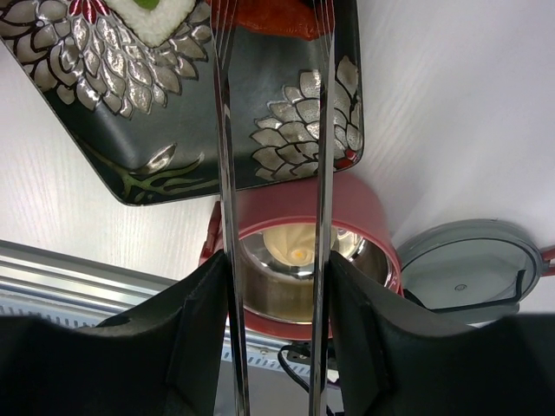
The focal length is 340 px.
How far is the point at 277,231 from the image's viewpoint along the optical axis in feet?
0.869

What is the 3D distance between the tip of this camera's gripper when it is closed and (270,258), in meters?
0.170

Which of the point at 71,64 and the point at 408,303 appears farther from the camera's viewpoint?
the point at 71,64

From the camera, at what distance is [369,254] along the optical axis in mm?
289

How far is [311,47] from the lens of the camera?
0.196m

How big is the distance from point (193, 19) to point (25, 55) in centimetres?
10.1

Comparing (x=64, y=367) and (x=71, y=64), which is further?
(x=71, y=64)

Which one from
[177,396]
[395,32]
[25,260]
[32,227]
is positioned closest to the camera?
[177,396]

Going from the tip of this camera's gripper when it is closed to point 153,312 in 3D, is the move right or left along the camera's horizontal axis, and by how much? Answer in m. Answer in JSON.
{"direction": "left", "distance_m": 0.029}

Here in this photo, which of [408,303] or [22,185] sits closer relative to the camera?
[408,303]

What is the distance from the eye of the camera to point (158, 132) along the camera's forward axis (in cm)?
23.8

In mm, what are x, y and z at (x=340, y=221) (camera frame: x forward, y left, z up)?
(214, -37, -6)

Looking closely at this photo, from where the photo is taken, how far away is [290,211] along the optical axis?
218 millimetres

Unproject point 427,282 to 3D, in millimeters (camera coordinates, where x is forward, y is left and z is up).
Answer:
(329, -143, -69)

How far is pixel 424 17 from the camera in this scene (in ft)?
0.635

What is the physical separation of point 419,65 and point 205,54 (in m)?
0.133

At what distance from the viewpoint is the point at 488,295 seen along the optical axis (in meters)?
0.308

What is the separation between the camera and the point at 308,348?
0.433 meters

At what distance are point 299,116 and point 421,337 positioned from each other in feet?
0.640

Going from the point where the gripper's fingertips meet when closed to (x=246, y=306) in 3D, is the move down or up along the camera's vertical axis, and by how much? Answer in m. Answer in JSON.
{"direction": "down", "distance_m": 0.064}

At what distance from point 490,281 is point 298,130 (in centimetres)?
23.8

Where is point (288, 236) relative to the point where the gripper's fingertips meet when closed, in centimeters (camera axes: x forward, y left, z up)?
(11.3, -0.7, 0.1)

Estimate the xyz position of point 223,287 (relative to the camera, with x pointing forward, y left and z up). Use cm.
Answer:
(12.8, 2.2, -2.9)

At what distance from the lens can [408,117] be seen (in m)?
0.234

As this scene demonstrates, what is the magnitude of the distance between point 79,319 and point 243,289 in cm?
25.9

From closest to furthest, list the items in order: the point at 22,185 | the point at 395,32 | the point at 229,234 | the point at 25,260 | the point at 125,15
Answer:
the point at 229,234 → the point at 125,15 → the point at 395,32 → the point at 22,185 → the point at 25,260

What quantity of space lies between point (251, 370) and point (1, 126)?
418mm
